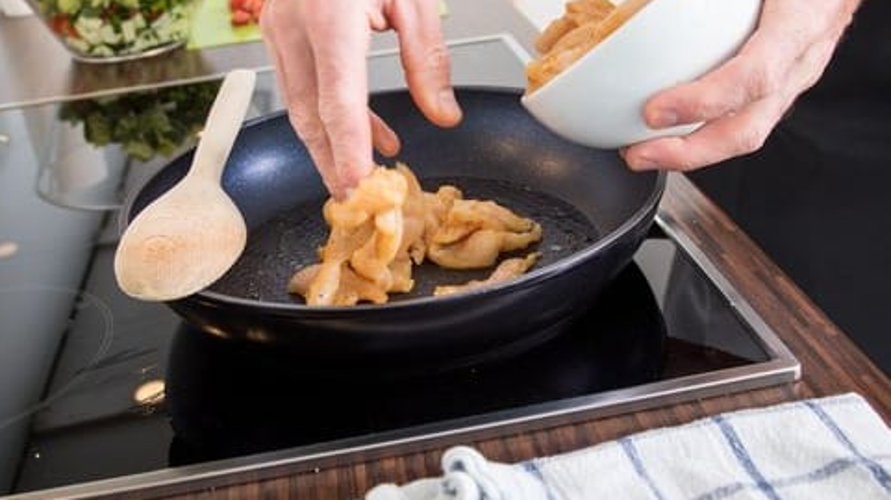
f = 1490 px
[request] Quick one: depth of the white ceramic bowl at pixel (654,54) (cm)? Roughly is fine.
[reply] 68
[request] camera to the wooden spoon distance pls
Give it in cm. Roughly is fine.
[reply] 78
